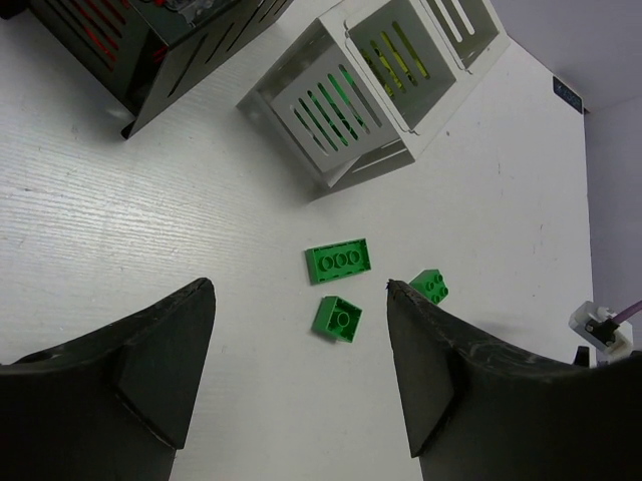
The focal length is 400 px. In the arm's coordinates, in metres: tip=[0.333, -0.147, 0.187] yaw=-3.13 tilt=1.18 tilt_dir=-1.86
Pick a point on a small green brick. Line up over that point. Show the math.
Small green brick: pixel (337, 318)
Spot straight below the gripper: (169, 304)
Offset right in the picture ≈ 0.137 m
Offset up in the picture ≈ -0.008 m
Picture right, in the arm's axes = (cos(yaw), sin(yaw)) = (cos(-3.13), sin(-3.13)) = (-1.000, -0.012)
Picture up, in the arm's axes = (-sin(yaw), cos(yaw)) = (0.012, -1.000)
Move = offset right × picture right + offset up × picture up = 0.137 × (-1.000, -0.012) + (-0.008) × (0.012, -1.000) = (-0.137, 0.006) m
New position = tip + move = (0.333, -0.147) + (-0.137, 0.006) = (0.196, -0.141) m
Distance to move = √((-0.137)² + 0.006²) = 0.137 m
Already lined up (within 0.02 m)? 0.137 ≥ 0.02, so no
